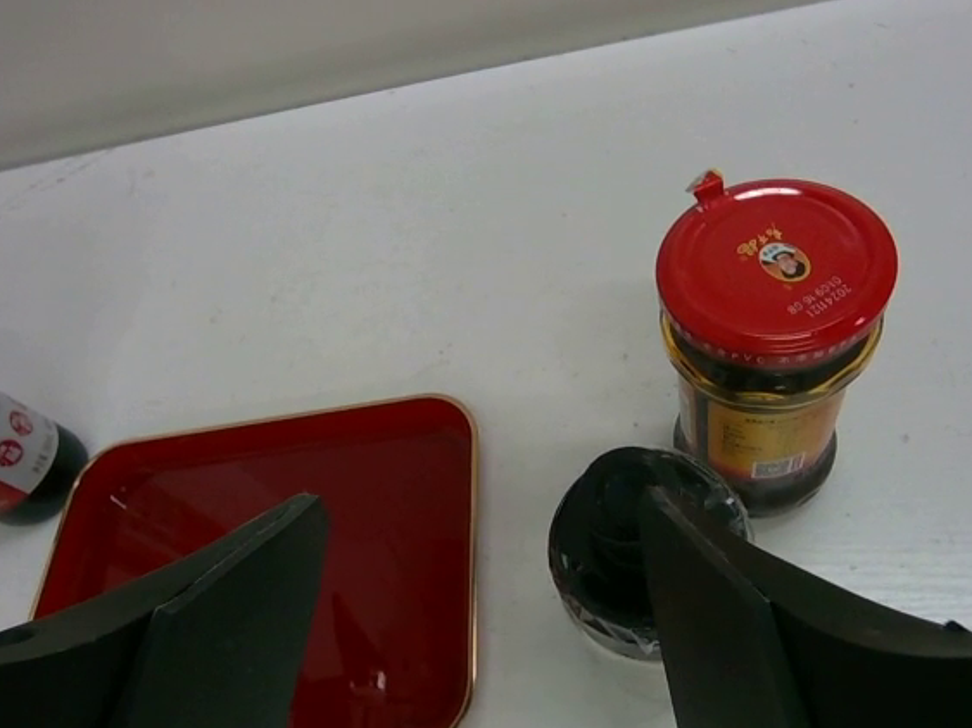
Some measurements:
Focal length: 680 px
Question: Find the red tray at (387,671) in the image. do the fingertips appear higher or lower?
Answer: Higher

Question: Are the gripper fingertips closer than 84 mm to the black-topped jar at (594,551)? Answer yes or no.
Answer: Yes

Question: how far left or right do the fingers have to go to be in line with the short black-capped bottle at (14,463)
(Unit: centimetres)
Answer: left 26.1

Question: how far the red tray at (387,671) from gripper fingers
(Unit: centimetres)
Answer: 18.4

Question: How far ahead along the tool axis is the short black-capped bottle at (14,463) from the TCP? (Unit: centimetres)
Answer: 13.8

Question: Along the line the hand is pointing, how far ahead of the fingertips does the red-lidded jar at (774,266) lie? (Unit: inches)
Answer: 3.0

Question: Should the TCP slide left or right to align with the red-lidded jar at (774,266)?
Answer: right

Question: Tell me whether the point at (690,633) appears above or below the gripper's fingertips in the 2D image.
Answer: Below

